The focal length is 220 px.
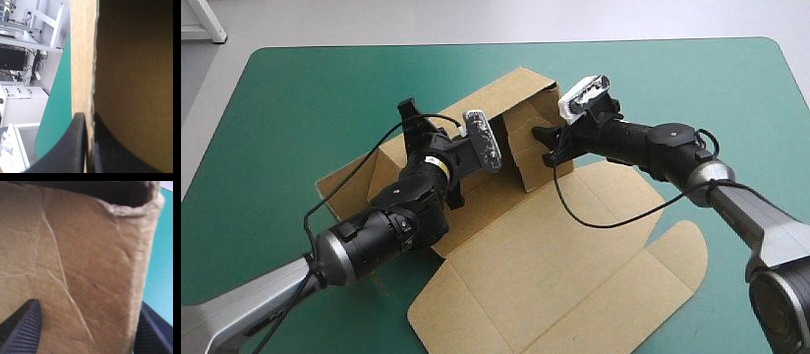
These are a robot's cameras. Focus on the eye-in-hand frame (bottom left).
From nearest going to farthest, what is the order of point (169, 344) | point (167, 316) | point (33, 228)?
point (169, 344) → point (33, 228) → point (167, 316)

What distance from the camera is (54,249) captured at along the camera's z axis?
0.349 feet

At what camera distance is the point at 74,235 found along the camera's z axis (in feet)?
0.330

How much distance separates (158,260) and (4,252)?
238 millimetres

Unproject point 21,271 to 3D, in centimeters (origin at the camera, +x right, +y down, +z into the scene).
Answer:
(-3.5, 0.2, 11.8)

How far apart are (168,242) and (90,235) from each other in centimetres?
26.3

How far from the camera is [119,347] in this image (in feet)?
0.357

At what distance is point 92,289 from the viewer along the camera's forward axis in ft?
0.340

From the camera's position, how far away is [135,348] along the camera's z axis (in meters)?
0.112

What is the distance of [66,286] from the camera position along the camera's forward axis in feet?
0.363

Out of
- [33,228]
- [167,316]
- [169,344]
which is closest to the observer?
[169,344]

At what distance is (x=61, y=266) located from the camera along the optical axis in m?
0.107

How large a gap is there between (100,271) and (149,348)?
0.038 m

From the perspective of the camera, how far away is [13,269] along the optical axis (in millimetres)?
120

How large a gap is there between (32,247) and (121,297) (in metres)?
0.050

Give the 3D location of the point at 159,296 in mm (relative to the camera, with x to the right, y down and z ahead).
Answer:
(89, 35, 273)

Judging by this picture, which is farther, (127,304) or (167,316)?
(167,316)

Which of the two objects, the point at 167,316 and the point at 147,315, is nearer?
the point at 147,315

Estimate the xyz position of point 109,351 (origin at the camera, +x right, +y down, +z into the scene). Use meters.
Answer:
(0.012, 0.042, 0.113)

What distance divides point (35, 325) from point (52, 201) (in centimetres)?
6.0

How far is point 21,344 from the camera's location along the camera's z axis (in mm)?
90

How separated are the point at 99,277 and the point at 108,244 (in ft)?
0.052

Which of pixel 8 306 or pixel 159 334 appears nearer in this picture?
pixel 159 334
